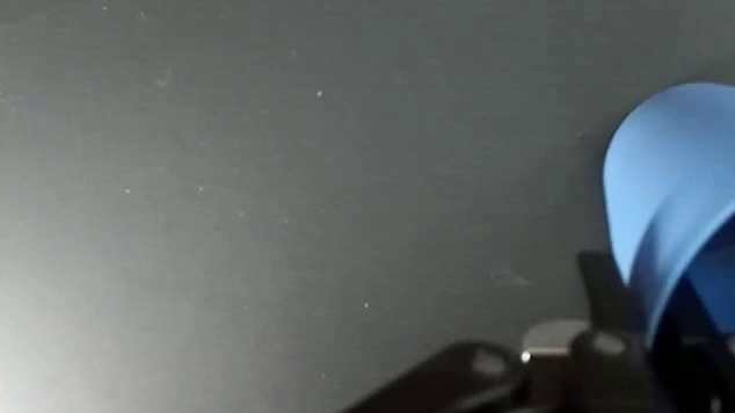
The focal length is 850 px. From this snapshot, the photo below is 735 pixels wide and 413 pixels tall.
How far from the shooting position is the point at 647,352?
125mm

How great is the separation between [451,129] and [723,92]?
8.9cm

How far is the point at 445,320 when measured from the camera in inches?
11.96

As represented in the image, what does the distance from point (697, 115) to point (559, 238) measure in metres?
0.084

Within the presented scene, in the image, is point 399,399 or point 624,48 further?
point 624,48

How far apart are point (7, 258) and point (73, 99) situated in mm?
66

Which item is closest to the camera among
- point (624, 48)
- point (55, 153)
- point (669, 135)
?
point (669, 135)

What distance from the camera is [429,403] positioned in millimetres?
111

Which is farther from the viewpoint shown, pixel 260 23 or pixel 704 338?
pixel 260 23

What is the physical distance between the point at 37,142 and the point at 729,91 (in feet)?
0.765

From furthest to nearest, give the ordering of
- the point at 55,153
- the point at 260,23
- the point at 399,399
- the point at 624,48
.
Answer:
1. the point at 55,153
2. the point at 260,23
3. the point at 624,48
4. the point at 399,399

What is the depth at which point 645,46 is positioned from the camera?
0.878 feet

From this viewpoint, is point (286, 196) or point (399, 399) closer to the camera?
point (399, 399)

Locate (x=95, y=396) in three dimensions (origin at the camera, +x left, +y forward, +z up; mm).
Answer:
(101, 336, -72)

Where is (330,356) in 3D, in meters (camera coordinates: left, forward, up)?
(0.013, 0.315, -0.055)

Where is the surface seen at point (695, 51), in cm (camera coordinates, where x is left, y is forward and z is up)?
(-10.6, 26.5, 5.0)

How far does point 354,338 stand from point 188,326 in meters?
0.061

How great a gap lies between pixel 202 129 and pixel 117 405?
0.114 m

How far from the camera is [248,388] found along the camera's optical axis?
324 millimetres

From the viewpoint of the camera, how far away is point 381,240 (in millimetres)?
301

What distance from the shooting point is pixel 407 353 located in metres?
0.309

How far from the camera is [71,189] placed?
0.317m

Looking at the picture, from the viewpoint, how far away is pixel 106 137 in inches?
12.18
